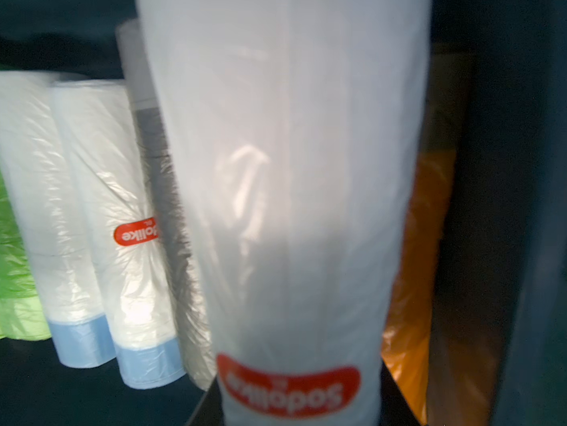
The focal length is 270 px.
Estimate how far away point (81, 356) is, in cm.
15.0
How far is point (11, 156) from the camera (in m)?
0.125
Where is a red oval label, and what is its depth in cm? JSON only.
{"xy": [133, 233], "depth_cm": 12.2}
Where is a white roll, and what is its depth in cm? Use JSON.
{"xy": [90, 105], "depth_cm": 10.9}
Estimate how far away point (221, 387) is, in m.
0.063
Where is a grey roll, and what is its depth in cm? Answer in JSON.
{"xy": [194, 335], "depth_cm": 12.6}
